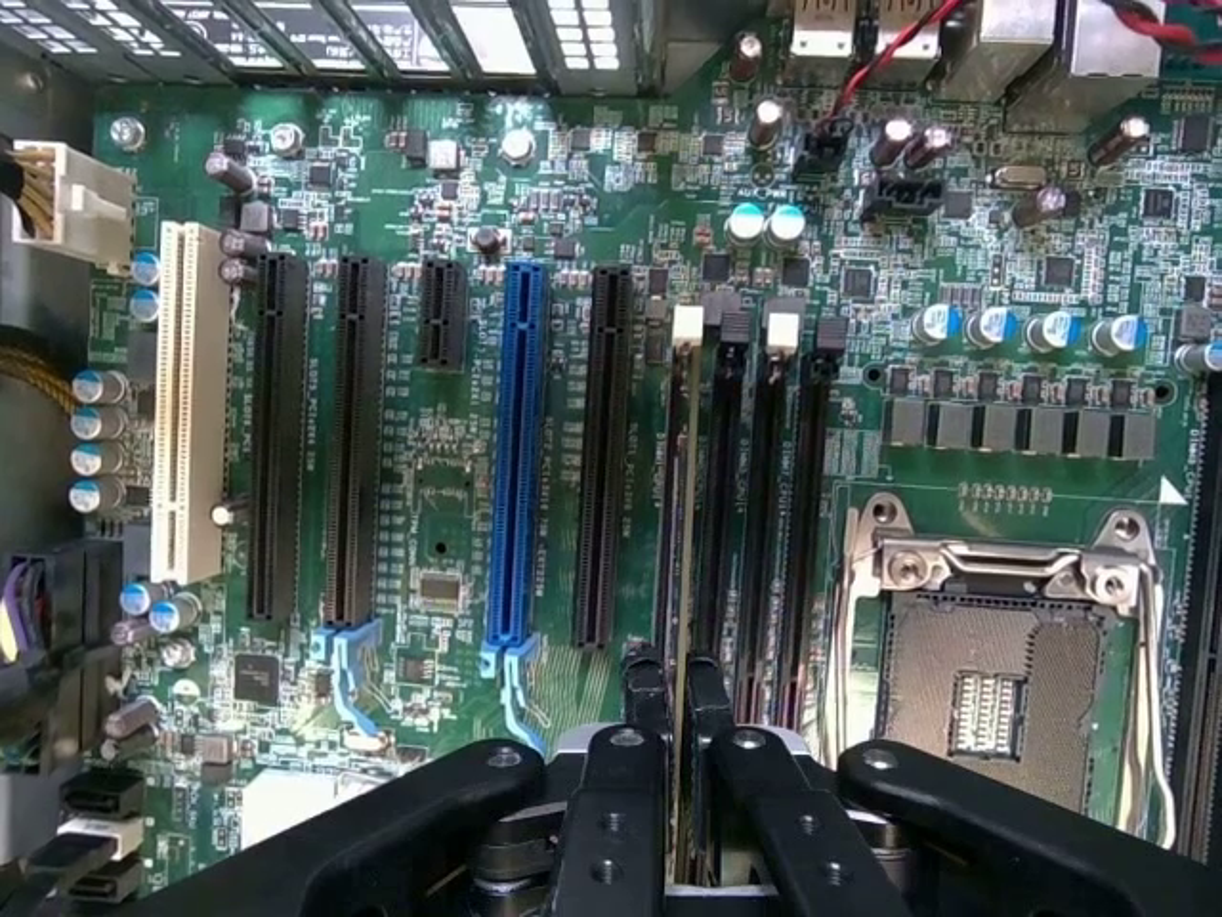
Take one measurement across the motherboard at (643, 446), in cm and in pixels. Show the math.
Physical size: about 26.7 cm
Endpoints: (108, 472), (1207, 420)
Size in the image = sqrt((1207 - 108)^2 + (472 - 420)^2) = 1100 px
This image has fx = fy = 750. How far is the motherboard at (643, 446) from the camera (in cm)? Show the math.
Distance = focal length * physical size / size in the image = 750 * 26.7 / 1100 = 18.2 cm
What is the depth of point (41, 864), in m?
0.181
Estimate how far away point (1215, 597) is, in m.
0.172
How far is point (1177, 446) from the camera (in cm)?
17.3
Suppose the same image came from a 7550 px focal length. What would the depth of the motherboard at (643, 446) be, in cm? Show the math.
Distance = focal length * physical size / size in the image = 7550 * 26.7 / 1100 = 183.3 cm
